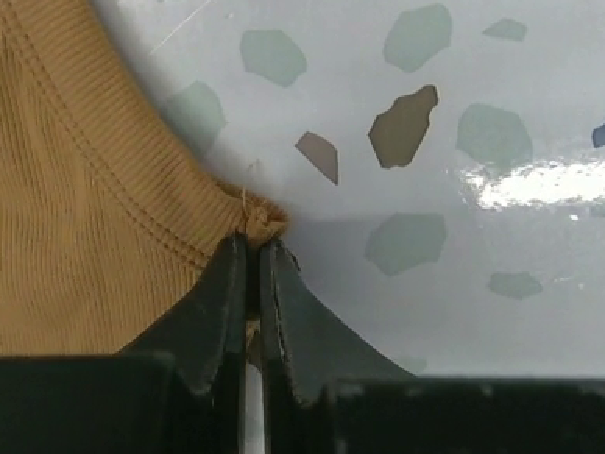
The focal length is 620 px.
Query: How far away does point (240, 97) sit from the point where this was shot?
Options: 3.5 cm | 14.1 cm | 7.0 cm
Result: 14.1 cm
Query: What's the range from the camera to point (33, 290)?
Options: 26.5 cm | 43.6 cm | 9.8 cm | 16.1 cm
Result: 16.1 cm
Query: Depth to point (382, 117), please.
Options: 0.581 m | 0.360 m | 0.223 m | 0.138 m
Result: 0.138 m
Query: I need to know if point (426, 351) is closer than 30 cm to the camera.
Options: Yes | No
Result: Yes
